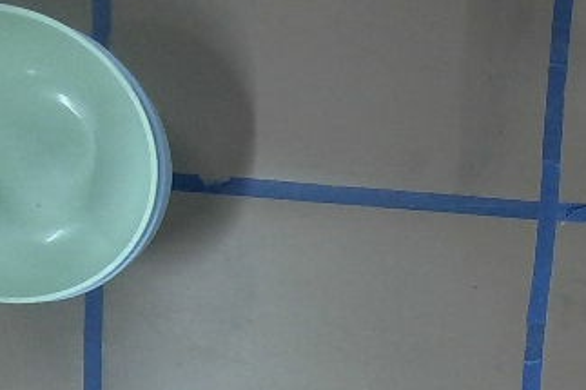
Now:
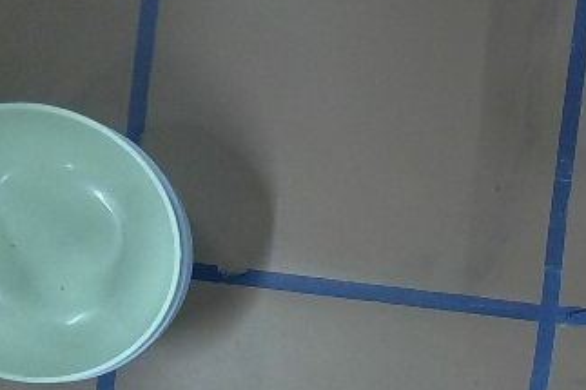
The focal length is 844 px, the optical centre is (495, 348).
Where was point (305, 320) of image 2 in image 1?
[294, 228]
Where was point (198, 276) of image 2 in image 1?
[179, 187]
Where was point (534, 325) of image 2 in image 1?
[533, 224]
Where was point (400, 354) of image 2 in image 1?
[394, 260]
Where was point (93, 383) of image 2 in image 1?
[80, 301]
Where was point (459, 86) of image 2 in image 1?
out of view
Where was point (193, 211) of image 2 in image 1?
[169, 117]
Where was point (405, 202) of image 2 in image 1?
[392, 97]
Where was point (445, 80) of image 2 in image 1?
out of view
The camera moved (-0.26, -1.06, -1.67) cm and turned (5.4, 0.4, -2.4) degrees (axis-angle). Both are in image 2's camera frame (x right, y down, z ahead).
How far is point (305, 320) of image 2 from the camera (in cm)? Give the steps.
Match in image 1: (294, 228)
Lens distortion: small
With the camera's turn undone = (294, 228) rotated by (-5.4, -0.4, 2.4) degrees = (293, 300)
Disparity in y = 300 − 320 = -20 px
Pixels from centre = 300 − 348 = -48 px
Depth = (focal length × move down − pixels from centre × move ahead) ÷ disparity = (844 × (-1.06) − (-48) × (-1.67)) ÷ (-20) = (-894.64 − 80.16) ÷ (-20) = -974.8 ÷ (-20) = 48.7 cm
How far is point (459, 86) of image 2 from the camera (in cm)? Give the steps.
Match in image 1: out of view, so can't triangulate
Depth by eye ≈ 47.8 cm
